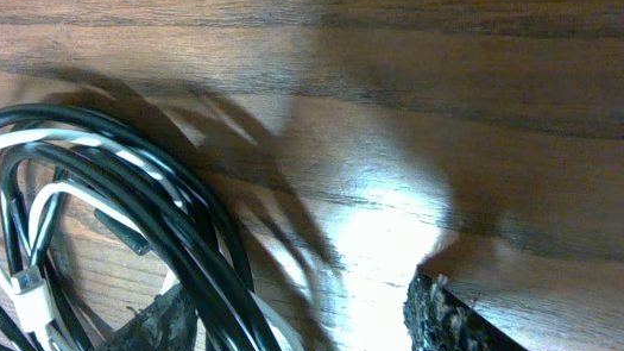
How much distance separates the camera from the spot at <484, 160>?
78 mm
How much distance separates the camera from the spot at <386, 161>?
85 mm
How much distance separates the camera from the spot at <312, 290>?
106 mm
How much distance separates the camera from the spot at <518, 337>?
92 mm
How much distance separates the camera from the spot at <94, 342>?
154 mm
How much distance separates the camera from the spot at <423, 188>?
84 mm
